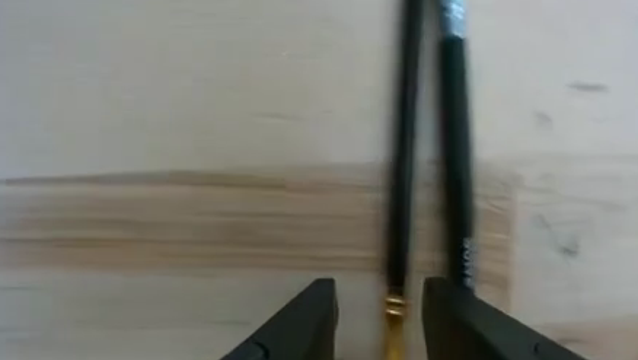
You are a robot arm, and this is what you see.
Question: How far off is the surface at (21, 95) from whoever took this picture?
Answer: 9.6 centimetres

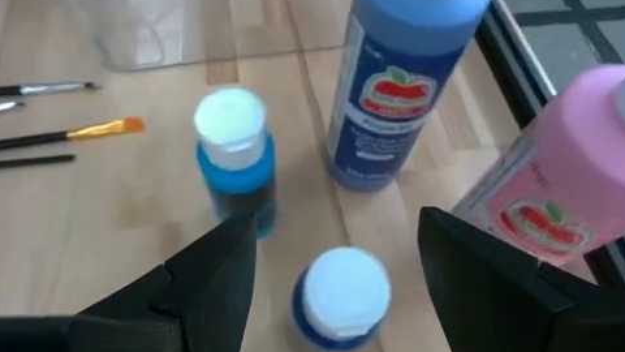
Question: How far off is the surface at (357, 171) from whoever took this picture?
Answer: 23.8 centimetres

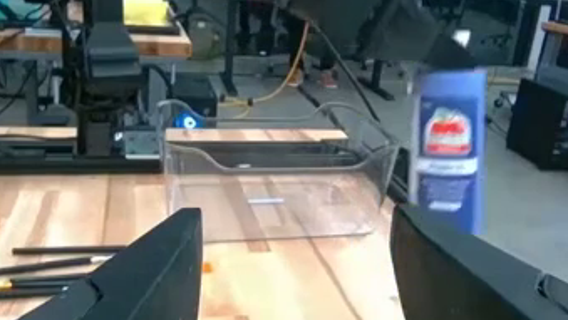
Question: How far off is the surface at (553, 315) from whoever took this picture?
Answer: 6.6 centimetres

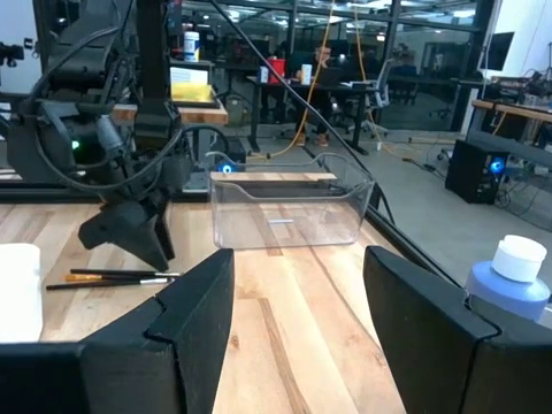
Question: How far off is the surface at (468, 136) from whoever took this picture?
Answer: 346.4 centimetres

